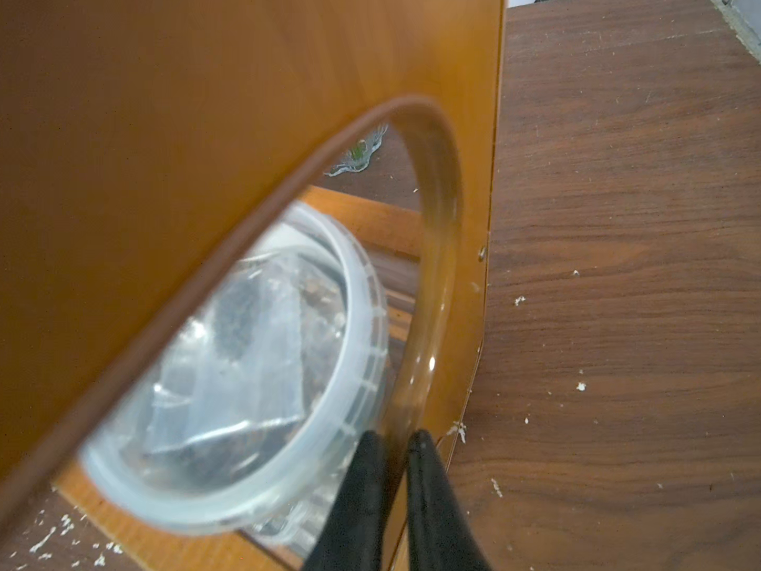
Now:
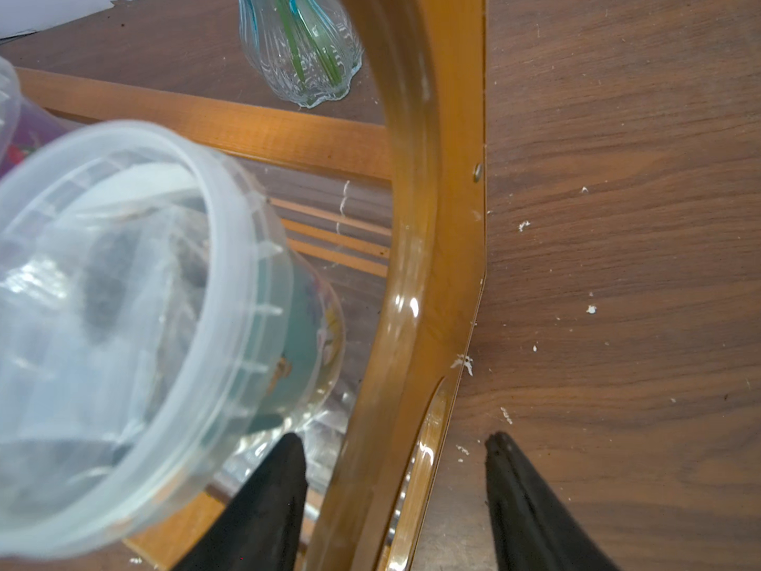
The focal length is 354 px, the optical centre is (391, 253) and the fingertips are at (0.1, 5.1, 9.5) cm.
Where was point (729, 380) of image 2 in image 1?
[713, 470]
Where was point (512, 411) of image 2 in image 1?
[503, 483]
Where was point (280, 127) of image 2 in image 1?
[329, 204]
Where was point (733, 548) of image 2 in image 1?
out of view
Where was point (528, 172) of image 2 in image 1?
[525, 252]
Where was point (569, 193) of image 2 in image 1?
[561, 274]
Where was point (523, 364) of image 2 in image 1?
[515, 436]
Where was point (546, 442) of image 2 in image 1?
[535, 519]
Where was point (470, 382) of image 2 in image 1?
[463, 450]
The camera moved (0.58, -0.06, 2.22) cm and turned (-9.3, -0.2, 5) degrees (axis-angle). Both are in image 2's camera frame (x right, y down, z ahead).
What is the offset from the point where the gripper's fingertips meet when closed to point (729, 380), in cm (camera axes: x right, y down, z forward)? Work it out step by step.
Same point in image 1: (713, 470)
Lens distortion: small
Corrected for the turn = (713, 470) rotated by (9.3, 0.2, -5) degrees = (705, 372)
Shift in x = 705 - 729 = -24 px
Pixels from centre = 705 - 391 = 314 px
Depth = (focal length * move right - pixels from centre * move ahead) / shift = (354 * 0.58 - 314 * 2.22) / (-24) = (205.32 - 697.08) / (-24) = -491.76 / (-24) = 20.5 cm
Right of the camera: about 19.6 cm
Down from the camera: about 6.9 cm
From the fingertips = (right, down, depth) - fingertips = (19.6, 6.9, 20.5) - (0.1, 5.1, 9.5) = (19.5, 1.8, 11.0) cm
If I closed now, would that point be between the fingertips? no
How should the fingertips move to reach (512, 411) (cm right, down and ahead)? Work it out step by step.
Same point in image 1: (503, 483)
Lens distortion: small, but non-square pixels can throw off triangulation
Depth: about 23.2 cm
Right of the camera: about 7.9 cm
Down from the camera: about 9.6 cm
From the fingertips = (right, down, depth) - fingertips = (7.9, 9.6, 23.2) - (0.1, 5.1, 9.5) = (7.8, 4.5, 13.7) cm
If I closed now, would that point be between the fingertips? no
